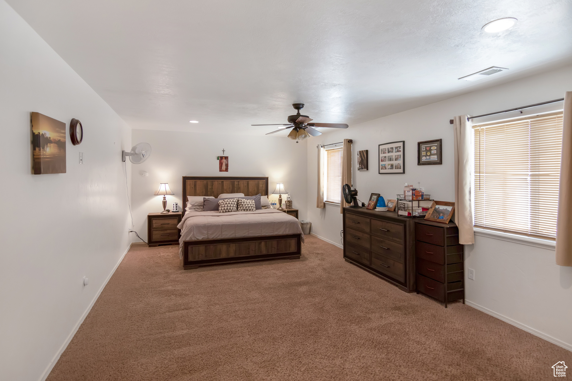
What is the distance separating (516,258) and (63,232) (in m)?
4.15

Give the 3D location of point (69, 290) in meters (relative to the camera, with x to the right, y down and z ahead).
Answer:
(-1.88, 0.87, 2.53)

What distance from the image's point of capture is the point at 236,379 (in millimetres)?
2049

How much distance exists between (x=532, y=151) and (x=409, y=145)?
1.56 m

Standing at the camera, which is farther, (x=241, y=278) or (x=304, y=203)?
(x=304, y=203)

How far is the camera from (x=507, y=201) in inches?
117

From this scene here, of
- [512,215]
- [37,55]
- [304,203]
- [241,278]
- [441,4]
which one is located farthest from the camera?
[304,203]

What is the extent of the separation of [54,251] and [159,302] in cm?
136

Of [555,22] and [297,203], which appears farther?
[297,203]

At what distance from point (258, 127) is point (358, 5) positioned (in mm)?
4262

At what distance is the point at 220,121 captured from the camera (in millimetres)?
5094

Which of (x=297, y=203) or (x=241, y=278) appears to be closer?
(x=241, y=278)

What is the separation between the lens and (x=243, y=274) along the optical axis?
4.27 meters

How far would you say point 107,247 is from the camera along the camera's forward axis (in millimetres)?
3930

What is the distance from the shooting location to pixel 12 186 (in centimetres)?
172

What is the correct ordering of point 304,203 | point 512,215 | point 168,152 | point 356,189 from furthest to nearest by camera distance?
point 304,203, point 168,152, point 356,189, point 512,215

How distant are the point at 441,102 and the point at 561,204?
1.78 m

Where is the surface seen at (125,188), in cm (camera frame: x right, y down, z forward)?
(-292, -4, 529)

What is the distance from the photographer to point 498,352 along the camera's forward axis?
238cm

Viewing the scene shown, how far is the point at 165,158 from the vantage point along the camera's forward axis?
6.18 metres

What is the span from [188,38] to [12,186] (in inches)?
56.8

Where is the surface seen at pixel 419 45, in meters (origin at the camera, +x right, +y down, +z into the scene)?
(0.99, -1.08, 2.16)

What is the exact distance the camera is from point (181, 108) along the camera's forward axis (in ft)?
13.8
